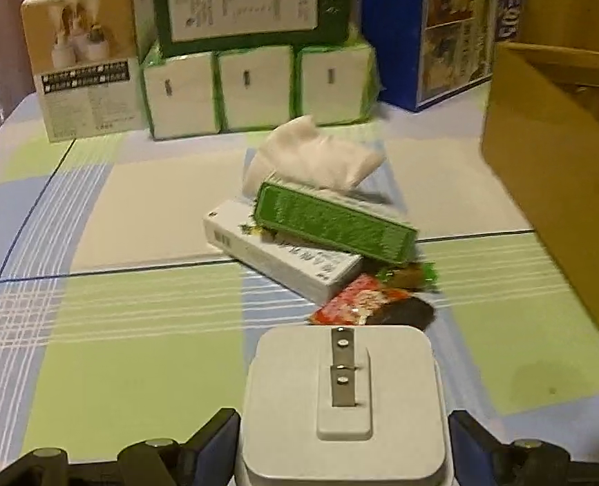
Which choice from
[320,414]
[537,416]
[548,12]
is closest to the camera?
[320,414]

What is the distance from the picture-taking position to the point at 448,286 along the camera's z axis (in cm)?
37.1

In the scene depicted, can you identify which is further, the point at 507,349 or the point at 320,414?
the point at 507,349

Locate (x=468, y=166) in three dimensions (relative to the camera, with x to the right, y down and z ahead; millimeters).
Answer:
(172, -82, 508)

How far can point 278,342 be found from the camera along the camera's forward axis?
0.151m

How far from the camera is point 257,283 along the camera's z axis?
0.383 metres

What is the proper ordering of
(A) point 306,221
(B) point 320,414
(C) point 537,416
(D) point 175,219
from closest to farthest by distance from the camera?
(B) point 320,414, (C) point 537,416, (A) point 306,221, (D) point 175,219

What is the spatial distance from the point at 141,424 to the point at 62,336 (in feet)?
0.346

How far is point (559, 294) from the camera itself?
0.360 meters

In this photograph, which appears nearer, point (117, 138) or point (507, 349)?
point (507, 349)

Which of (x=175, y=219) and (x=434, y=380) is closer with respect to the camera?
(x=434, y=380)

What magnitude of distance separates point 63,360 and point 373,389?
268 mm

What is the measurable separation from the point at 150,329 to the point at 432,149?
346 mm

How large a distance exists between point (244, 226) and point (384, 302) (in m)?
0.123

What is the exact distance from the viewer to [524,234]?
41.8cm

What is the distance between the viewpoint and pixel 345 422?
126 mm

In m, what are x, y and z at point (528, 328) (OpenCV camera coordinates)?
(0.160, 0.058, 0.334)

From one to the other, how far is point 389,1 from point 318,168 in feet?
0.898

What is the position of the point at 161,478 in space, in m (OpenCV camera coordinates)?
(-0.026, 0.042, 0.084)

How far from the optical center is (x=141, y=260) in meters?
0.407

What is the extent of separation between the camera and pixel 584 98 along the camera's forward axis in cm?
47.8

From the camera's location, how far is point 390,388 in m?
0.136

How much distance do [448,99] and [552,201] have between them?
0.994ft
